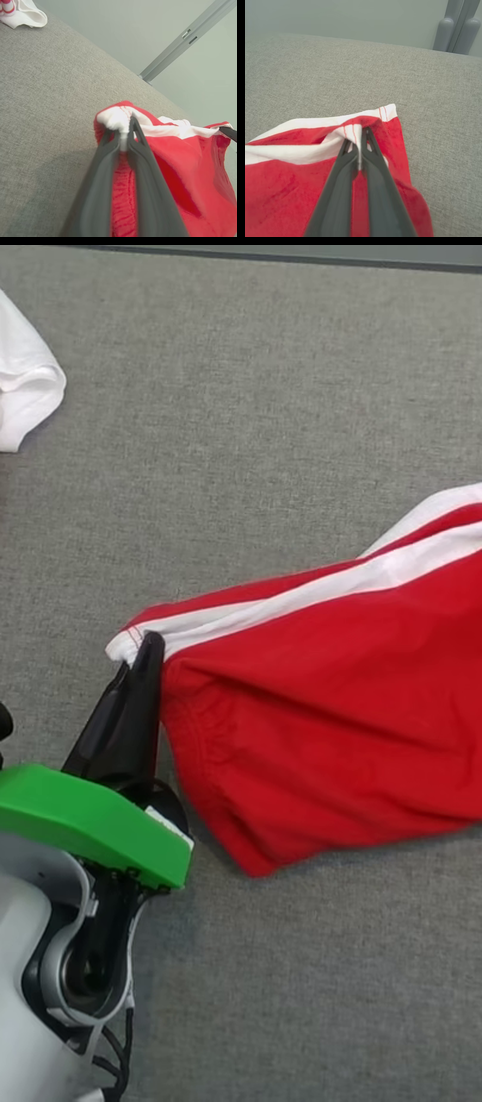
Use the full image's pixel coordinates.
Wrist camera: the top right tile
- point (308, 94) observed depth: 8.5 inches
- farther from viewpoint point (403, 135) vs point (283, 179): point (403, 135)
- depth at point (415, 161): 6.2 inches
- real distance point (415, 161) to point (283, 179): 5.0 inches
- point (439, 218) depth estimate: 5.3 inches
- additional distance point (279, 102) beyond point (389, 119): 1.8 inches
